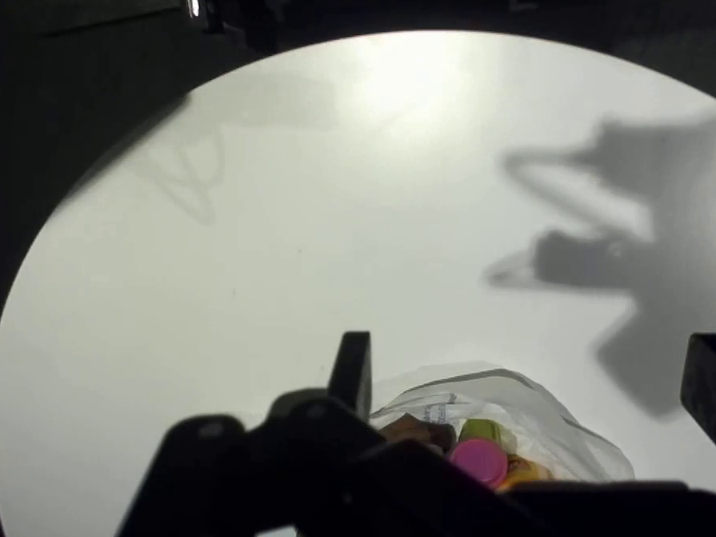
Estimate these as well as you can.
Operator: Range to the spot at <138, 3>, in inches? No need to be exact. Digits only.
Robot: 19
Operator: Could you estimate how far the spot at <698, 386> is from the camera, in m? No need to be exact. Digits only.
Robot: 0.14
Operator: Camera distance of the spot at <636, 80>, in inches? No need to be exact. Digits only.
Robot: 17
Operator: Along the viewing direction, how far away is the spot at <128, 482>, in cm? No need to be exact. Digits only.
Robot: 68
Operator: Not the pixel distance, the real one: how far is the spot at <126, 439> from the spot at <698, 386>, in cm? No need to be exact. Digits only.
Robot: 64
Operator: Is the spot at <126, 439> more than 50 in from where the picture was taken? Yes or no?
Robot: no
